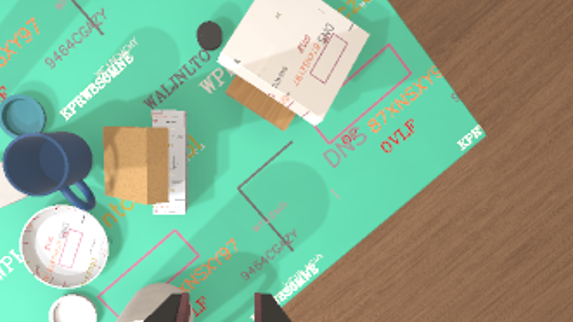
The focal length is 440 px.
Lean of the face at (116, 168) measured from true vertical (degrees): 43
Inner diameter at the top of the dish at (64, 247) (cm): 10.2
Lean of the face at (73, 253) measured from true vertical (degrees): 90
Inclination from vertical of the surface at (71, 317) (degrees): 90
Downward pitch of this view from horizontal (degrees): 80
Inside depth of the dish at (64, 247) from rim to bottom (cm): 1.4
